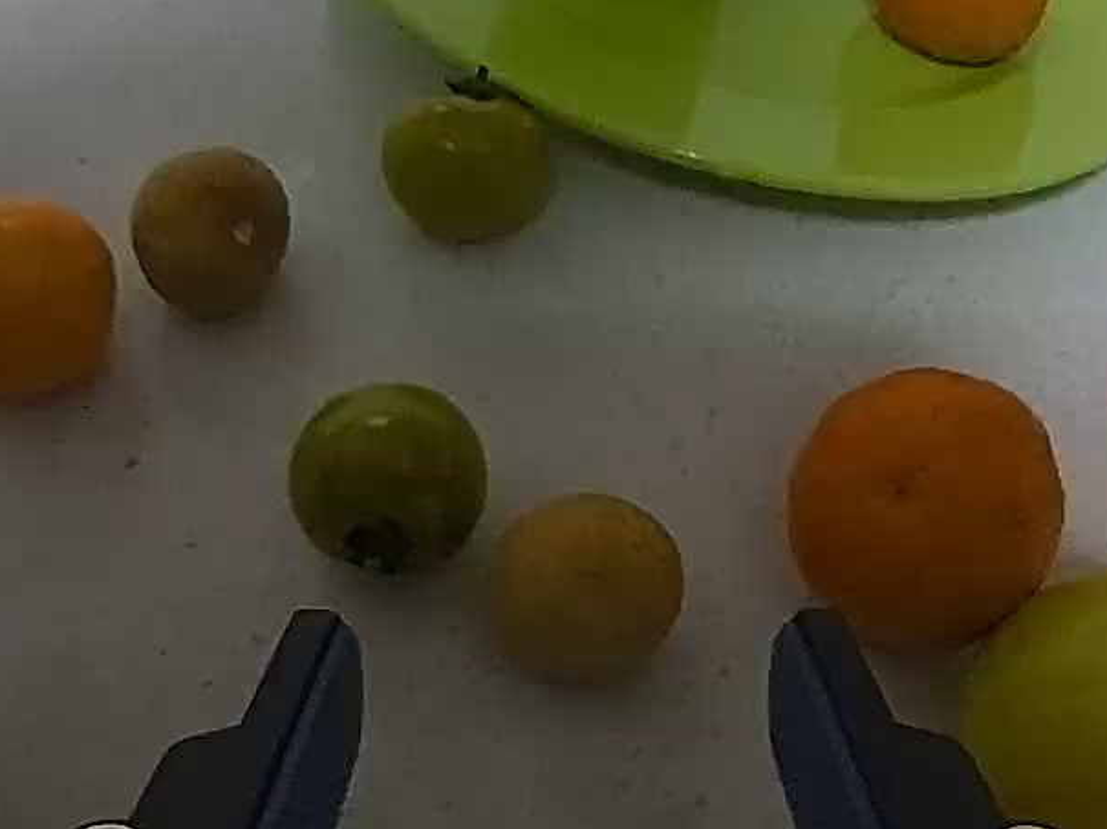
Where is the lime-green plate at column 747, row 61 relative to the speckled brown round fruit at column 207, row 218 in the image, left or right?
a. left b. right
b
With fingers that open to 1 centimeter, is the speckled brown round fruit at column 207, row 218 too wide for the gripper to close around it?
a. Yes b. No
a
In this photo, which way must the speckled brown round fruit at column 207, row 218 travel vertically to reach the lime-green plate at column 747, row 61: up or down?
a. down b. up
b
